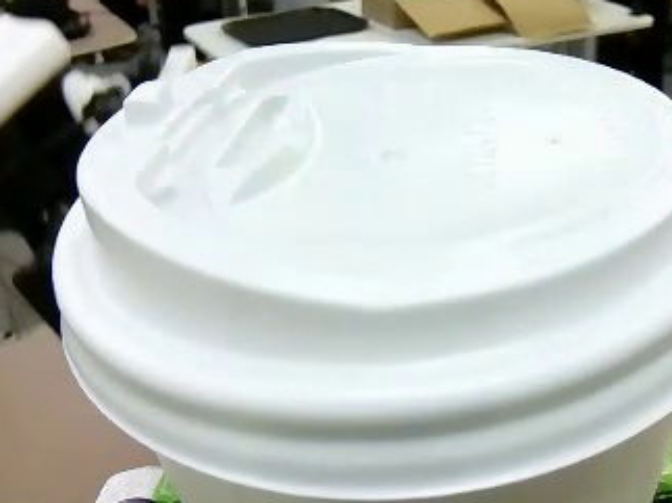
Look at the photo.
<question>Compute the depth of point <23, 452> in camera coordinates.
(A) 135 cm
(B) 19 cm
(C) 36 cm
(D) 70 cm</question>
<answer>D</answer>
<question>What's the distance between point <78, 100> and point <23, 452>?
(A) 47 cm
(B) 25 cm</question>
<answer>A</answer>
<question>If I'm looking through this camera, how far away is point <44, 491>?
(A) 36 cm
(B) 120 cm
(C) 66 cm
(D) 20 cm</question>
<answer>C</answer>
<question>From the camera's point of view, which is nearer: point <209, 48> or point <78, 100>?
(A) point <78, 100>
(B) point <209, 48></question>
<answer>A</answer>
